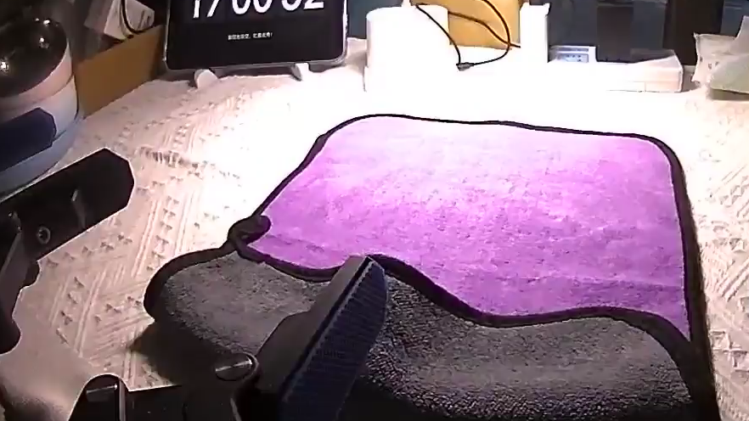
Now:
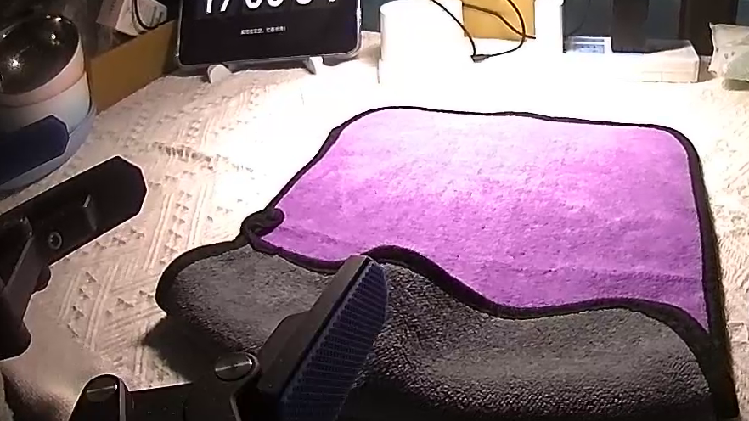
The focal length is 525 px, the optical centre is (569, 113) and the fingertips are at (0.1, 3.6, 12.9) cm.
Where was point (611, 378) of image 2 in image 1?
[594, 385]
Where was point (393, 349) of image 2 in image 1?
[380, 356]
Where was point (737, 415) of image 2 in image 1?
out of view
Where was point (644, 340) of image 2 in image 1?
[626, 348]
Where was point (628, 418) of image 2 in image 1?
out of view
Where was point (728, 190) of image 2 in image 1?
[710, 200]
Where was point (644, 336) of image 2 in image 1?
[626, 344]
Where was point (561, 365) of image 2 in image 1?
[545, 372]
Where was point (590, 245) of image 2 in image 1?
[574, 254]
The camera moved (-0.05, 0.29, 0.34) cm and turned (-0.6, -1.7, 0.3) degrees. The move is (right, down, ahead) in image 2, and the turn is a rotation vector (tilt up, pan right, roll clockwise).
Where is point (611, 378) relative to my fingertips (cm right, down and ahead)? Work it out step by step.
Match in image 1: (594, 385)
Lens distortion: too large to triangulate
Depth by eye ≈ 18.7 cm
Right of the camera ≈ 1.6 cm
Down from the camera ≈ 10.4 cm
From the fingertips = (right, down, depth) - fingertips = (1.6, 10.4, 18.7) - (0.1, 3.6, 12.9) = (1.5, 6.8, 5.8) cm
Between the fingers? no
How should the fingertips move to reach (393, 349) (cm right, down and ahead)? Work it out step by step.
Match in image 1: (380, 356)
Lens distortion: too large to triangulate
Depth by eye ≈ 18.4 cm
Right of the camera ≈ -6.9 cm
Down from the camera ≈ 9.3 cm
From the fingertips = (right, down, depth) - fingertips = (-6.9, 9.3, 18.4) - (0.1, 3.6, 12.9) = (-7.0, 5.7, 5.5) cm
Between the fingers? no
